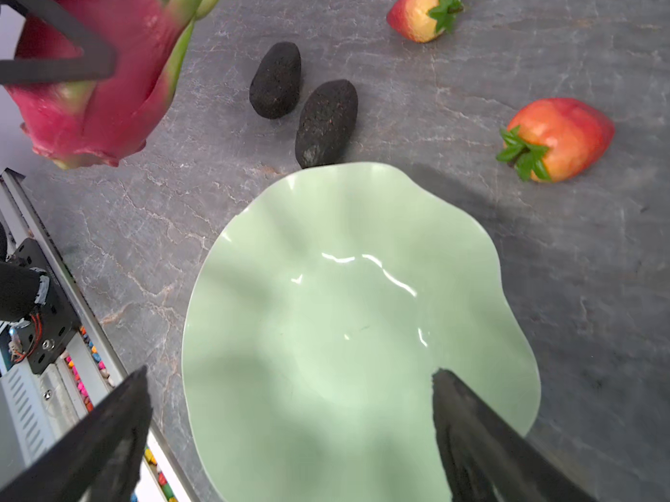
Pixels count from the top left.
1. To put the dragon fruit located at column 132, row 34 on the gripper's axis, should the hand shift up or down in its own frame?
Up.
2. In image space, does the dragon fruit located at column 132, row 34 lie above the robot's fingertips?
Yep.
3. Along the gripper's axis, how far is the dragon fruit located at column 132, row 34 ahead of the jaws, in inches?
6.0 in.
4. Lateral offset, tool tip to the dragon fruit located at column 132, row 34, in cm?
9.1 cm left.
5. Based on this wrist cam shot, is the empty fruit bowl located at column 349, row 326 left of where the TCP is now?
Nope.
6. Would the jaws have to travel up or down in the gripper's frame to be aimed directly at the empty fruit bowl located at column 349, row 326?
Down.
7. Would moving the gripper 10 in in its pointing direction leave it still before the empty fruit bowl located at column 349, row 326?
Nope.
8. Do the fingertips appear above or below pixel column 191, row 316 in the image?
Below.
